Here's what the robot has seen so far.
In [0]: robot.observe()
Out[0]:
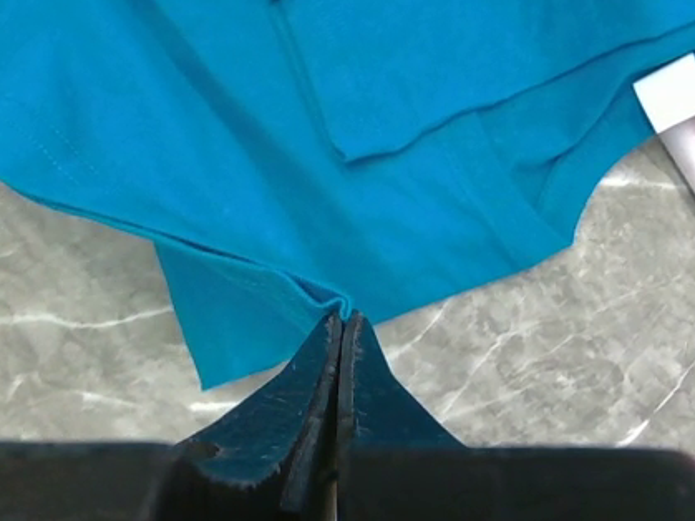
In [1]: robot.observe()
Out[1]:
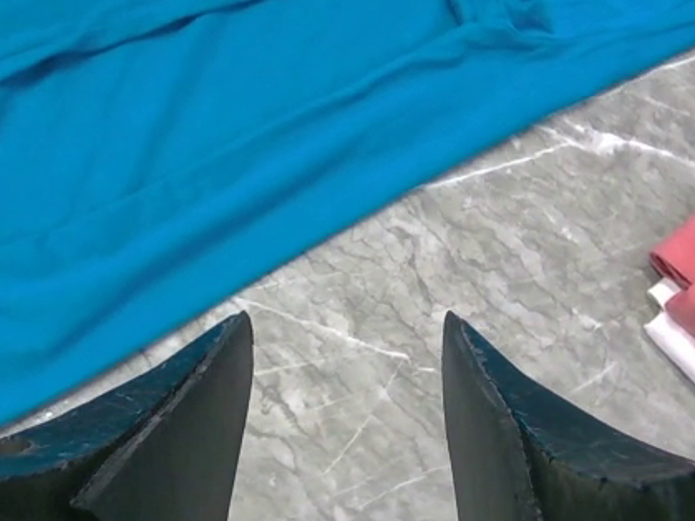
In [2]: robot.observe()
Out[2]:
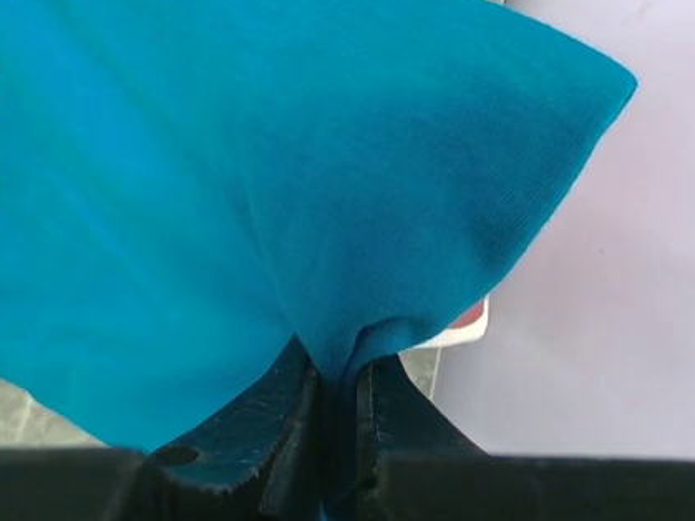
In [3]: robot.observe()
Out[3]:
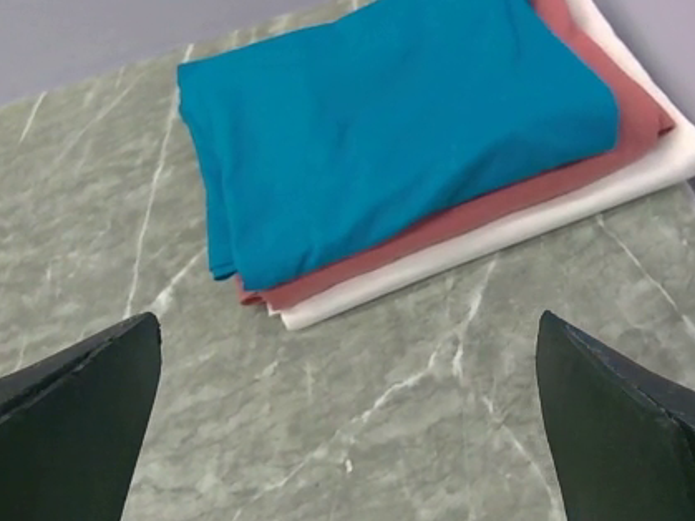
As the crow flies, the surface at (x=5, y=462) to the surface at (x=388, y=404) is 32.5 centimetres.
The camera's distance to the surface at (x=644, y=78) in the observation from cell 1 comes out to 37.5 centimetres.
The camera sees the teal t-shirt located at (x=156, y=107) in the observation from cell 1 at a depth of 33.6 centimetres.
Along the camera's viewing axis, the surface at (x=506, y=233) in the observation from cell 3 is 42.3 centimetres out.
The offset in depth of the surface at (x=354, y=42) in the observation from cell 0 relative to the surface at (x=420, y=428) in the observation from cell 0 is 18.2 centimetres.
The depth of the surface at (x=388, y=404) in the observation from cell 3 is 40.1 centimetres.
